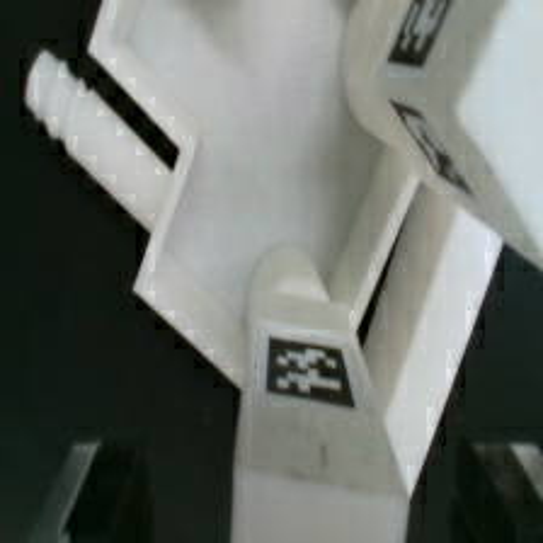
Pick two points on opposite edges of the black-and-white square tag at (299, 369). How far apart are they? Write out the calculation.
Actual size ≈ 1.8 cm
Endpoints: (270, 365), (347, 378)
Size in the image = √((347 − 270)² + (378 − 365)²) = 78 px
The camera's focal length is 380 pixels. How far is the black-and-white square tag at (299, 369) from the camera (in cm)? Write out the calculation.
Depth = focal length × actual size ÷ size in the image = 380 × 1.8 ÷ 78 = 8.8 cm
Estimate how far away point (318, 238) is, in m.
0.16
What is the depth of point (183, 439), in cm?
16.7
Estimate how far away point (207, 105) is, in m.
0.14
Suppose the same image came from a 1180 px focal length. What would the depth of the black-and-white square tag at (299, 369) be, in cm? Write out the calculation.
Depth = focal length × actual size ÷ size in the image = 1180 × 1.8 ÷ 78 = 27.2 cm
